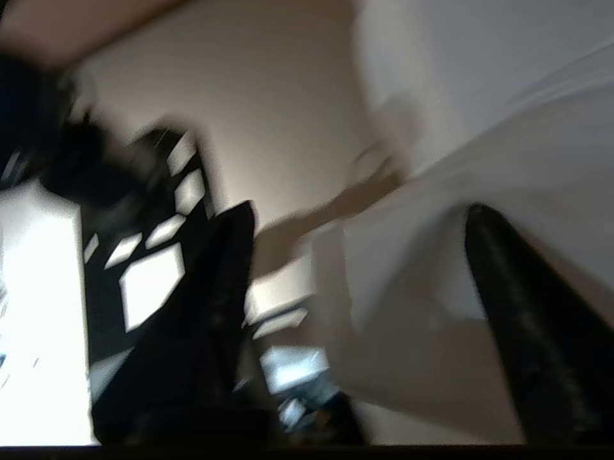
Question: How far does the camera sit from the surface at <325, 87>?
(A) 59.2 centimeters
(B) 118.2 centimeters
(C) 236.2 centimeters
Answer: B

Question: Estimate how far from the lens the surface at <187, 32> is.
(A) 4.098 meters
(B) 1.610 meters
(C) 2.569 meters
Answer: B

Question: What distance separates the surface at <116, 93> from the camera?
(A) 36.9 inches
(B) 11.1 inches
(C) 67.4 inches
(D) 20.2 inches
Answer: C

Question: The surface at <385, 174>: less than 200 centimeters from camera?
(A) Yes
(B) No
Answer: A

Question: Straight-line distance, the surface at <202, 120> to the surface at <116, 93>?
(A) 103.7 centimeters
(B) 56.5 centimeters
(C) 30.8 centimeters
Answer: B

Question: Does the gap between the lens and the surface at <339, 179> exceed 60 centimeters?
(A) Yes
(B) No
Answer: A

